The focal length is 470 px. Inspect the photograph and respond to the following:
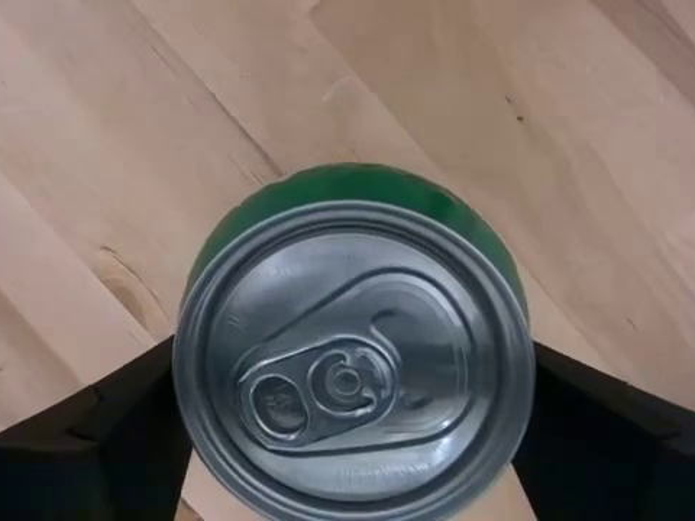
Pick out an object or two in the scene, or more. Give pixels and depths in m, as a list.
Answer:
- Sprite can (352, 377): 0.080 m

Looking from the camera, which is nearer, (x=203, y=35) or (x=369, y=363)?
(x=369, y=363)

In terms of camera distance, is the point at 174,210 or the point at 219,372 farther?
the point at 174,210

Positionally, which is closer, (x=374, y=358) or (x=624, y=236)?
(x=374, y=358)

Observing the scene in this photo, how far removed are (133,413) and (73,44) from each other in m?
0.177

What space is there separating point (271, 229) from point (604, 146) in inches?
6.02

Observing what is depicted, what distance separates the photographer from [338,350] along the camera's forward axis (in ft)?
0.261

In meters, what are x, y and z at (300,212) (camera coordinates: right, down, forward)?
(-0.008, -0.008, 0.077)

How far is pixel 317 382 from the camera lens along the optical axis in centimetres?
8.0

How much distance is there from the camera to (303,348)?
0.261 feet

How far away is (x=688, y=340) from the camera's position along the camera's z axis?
19.2 centimetres

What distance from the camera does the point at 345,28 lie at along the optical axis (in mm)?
176

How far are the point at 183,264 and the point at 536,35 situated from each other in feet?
0.526

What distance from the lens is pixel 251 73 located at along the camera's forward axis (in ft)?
0.590

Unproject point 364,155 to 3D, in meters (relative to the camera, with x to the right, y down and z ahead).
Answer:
(0.006, -0.040, 0.184)

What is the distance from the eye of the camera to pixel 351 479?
8.3 cm

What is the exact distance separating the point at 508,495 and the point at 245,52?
21.3cm

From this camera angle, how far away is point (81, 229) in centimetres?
19.3
